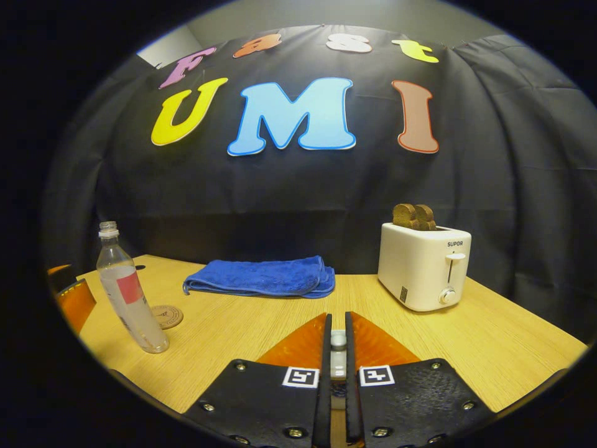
Query: For this image, is the spot at x=250, y=155 less than 30 centimetres away from the camera?
Result: No
Query: The spot at x=240, y=182 is how far from the camera?
Result: 52.6 centimetres
Query: Estimate the distance between the camera and the spot at x=308, y=274.
Result: 43.8 centimetres
Query: Depth-wise, the spot at x=262, y=294 or the spot at x=433, y=277: which comes first?
Result: The spot at x=433, y=277
Query: depth from camera for the spot at x=232, y=149
Result: 51.2 centimetres
